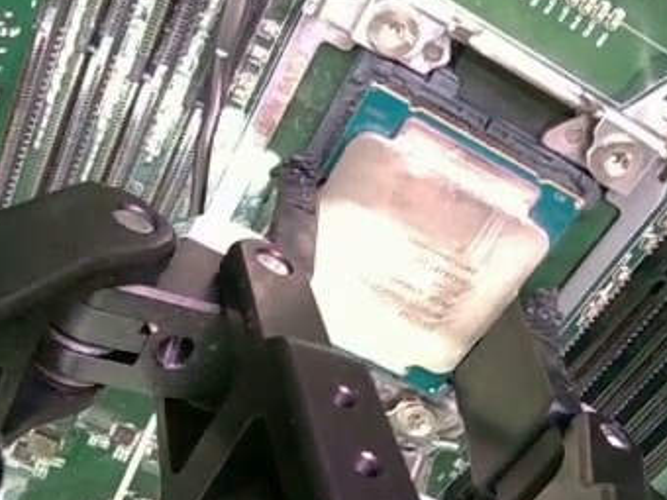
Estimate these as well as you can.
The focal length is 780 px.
distance camera the cpu at (440,236)
A rough figure will do. Write numbers in words.
=> fifteen centimetres
How far does the point at (573,350) lie from the point of view of this shot? A rough figure will do. Write numbers in words.
=> seventeen centimetres
From this vantage point, how far off is the point at (146,32)? A rough figure will do. Write numbers in words.
=> fourteen centimetres
The point at (273,404) closer than the point at (501,467)? Write 1 for yes and 0 for no.
=> 1
Which is the closer of the two, the point at (379,455) or the point at (226,20)?
=> the point at (379,455)
does the camera sit more than 6 centimetres from the point at (165,2)
Write 1 for yes and 0 for no.
=> 1
Roughly how far is the cpu at (440,236) from the point at (501,467) in the actual scene? A rough figure will do. Write numbers in words.
=> four centimetres
